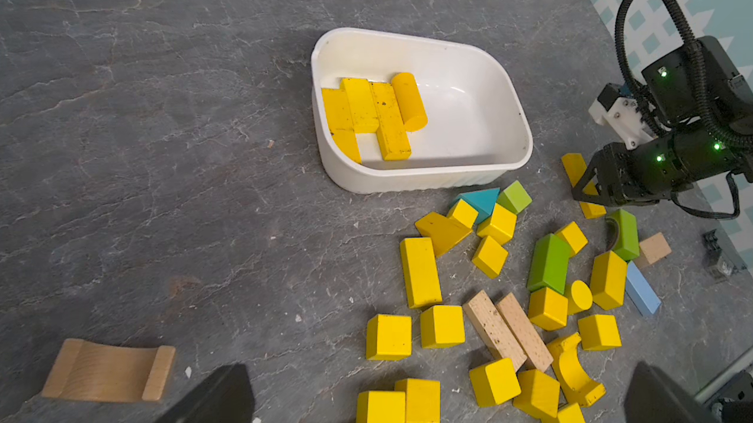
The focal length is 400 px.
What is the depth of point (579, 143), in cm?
61.5
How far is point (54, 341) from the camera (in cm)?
25.7
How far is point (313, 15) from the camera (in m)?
0.49
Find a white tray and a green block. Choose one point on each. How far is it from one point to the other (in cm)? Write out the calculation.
White tray: at (475, 139), depth ≈ 51.2 cm
Green block: at (550, 253), depth ≈ 44.5 cm
Gap in the image plane ≈ 14.6 cm
Depth gap = 51.2 − 44.5 = 6.7 cm
Straight-line distance = √(gap in the image plane² + depth gap²) = √(14.6² + 6.7²) = 16.1 cm
